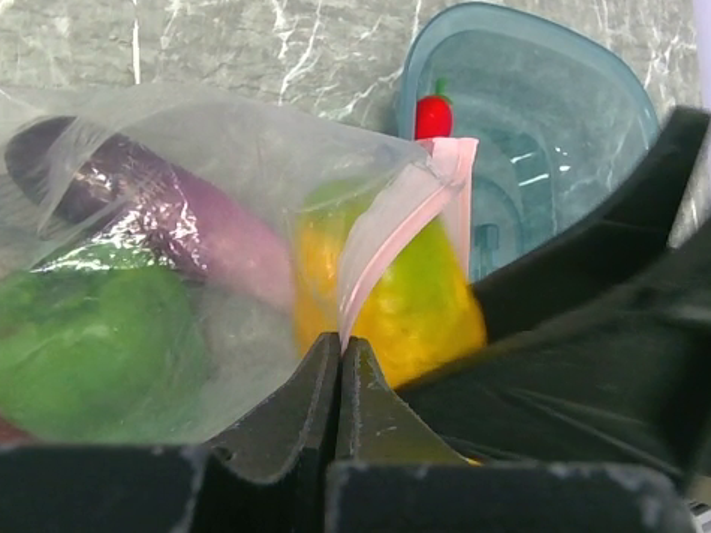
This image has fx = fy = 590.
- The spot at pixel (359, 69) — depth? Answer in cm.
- About 42 centimetres from the camera.
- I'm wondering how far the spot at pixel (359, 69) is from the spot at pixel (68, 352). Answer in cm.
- approx 28 centimetres
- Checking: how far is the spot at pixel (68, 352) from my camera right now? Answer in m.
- It's about 0.24 metres away.
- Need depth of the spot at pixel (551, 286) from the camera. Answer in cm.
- I'd say 21 centimetres.
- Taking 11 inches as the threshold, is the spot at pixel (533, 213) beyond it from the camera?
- yes
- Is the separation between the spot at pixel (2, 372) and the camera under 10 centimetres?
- no
